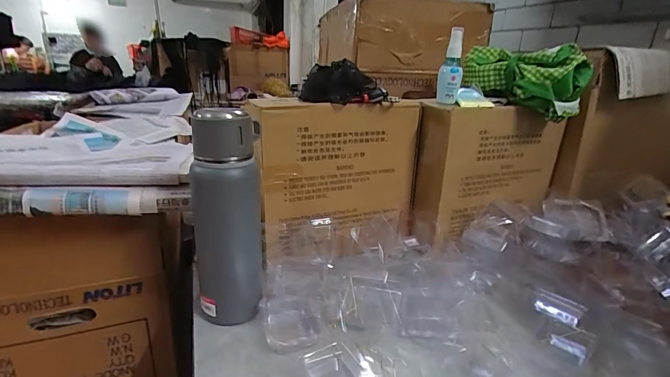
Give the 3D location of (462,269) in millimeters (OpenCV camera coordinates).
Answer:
(199, 126, 568)

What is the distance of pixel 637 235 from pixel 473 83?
15.34 inches

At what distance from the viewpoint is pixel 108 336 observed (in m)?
0.62

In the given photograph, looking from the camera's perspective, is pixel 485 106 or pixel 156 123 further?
pixel 156 123

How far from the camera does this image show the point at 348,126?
581 mm

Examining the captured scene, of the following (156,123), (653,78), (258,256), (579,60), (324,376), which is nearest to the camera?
(324,376)

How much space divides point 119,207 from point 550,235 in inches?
25.58

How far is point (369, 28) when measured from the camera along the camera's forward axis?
2.621 ft

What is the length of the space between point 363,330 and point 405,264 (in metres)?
0.15

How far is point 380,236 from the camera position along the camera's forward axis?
665 millimetres

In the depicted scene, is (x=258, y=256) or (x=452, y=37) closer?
(x=258, y=256)

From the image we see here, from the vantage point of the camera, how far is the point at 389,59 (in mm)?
813

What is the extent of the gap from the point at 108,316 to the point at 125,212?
24.5 centimetres

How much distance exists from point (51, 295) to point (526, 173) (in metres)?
0.84

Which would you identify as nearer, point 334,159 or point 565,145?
point 334,159

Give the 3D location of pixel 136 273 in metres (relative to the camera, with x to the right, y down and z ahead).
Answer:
(-0.333, 0.142, 0.611)

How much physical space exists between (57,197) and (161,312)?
0.28 meters

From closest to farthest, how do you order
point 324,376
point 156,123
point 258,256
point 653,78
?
point 324,376, point 258,256, point 653,78, point 156,123

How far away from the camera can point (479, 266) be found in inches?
22.29

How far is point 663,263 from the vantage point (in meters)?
0.63

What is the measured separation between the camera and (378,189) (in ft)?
2.12

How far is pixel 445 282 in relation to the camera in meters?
0.56

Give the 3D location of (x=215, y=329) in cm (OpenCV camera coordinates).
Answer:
(-15.7, 18.4, 47.6)
